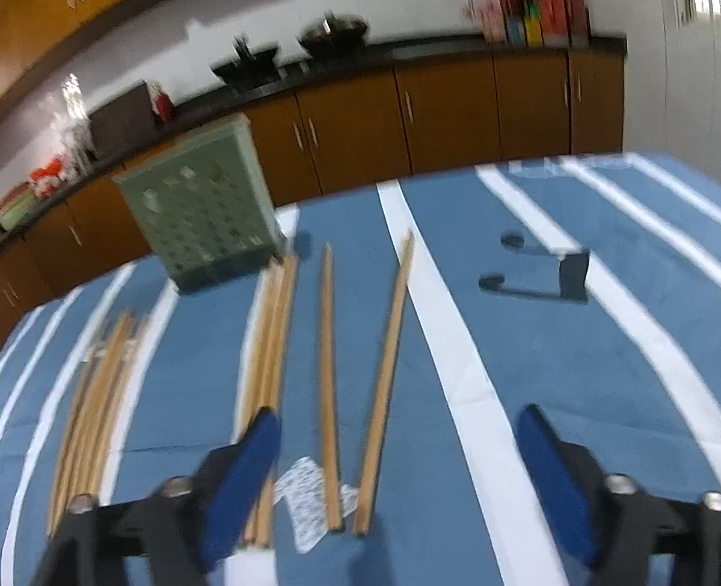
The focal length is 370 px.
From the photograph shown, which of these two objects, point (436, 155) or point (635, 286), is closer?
point (635, 286)

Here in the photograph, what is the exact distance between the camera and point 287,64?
160.2 cm

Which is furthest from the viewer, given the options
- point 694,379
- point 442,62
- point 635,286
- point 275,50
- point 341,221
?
point 275,50

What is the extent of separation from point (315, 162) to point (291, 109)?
0.779ft

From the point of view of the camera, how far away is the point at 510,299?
24.9 centimetres

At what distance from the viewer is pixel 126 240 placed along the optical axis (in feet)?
4.640

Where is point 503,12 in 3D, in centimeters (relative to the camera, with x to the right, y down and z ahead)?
(69.4, -150.4, 143.0)

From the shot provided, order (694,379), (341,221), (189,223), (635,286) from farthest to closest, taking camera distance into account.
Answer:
(341,221) > (189,223) > (635,286) > (694,379)

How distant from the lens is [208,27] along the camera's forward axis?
1405mm

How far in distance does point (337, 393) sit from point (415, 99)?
137.0 centimetres

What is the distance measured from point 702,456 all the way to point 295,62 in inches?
79.55

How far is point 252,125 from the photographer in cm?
126.8

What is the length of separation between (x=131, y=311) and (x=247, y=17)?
1786 millimetres

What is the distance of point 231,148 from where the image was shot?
288 millimetres

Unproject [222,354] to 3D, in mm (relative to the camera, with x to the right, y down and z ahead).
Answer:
(-108, 46, 273)

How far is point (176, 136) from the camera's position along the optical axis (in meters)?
1.230

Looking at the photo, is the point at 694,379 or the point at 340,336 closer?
the point at 694,379

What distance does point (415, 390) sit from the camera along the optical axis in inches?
8.14

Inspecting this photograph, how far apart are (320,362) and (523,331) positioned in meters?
0.135

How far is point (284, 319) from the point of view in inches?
11.09

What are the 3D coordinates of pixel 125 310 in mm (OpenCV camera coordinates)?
(-281, 15, 377)

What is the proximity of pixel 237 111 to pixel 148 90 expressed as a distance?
0.810 metres
